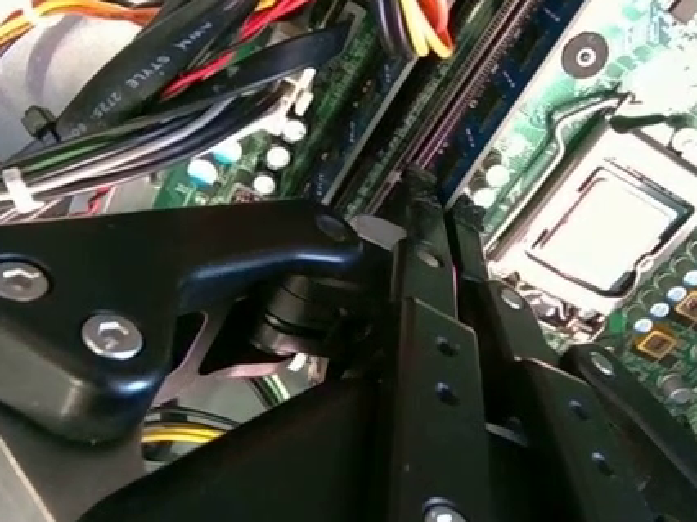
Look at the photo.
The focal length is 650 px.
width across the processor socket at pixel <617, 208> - 0.054 m
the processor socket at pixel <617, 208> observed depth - 0.186 m
